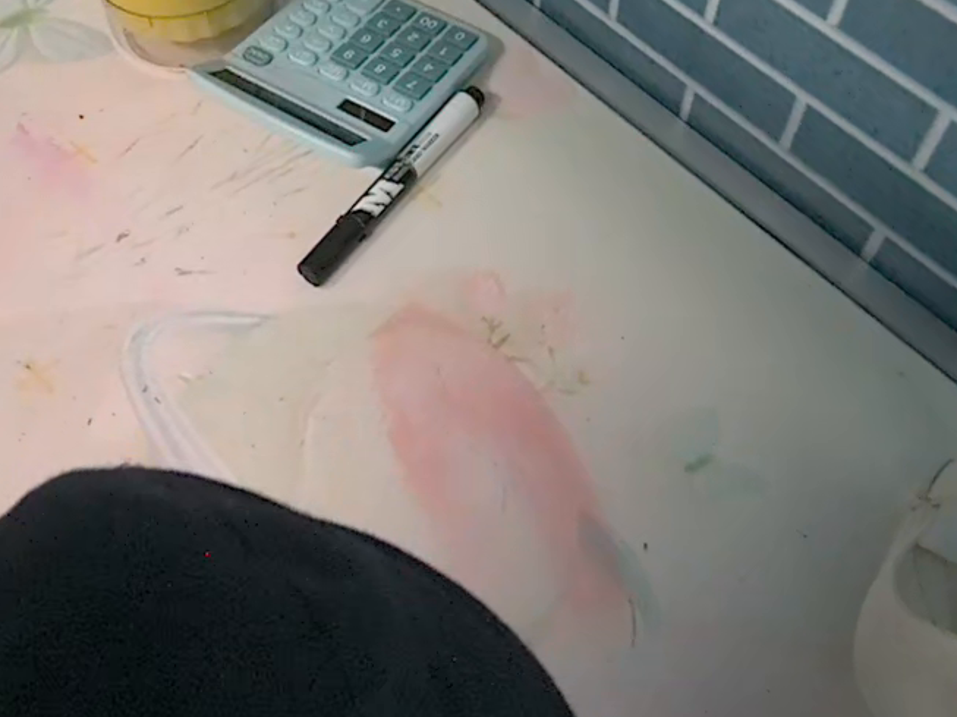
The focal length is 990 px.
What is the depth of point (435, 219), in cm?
54.1
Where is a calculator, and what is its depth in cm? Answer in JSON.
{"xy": [358, 60], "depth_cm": 57.8}
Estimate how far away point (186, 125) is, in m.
0.594
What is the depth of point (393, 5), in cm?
60.7
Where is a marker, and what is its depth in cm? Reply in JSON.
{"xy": [455, 116], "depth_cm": 55.8}
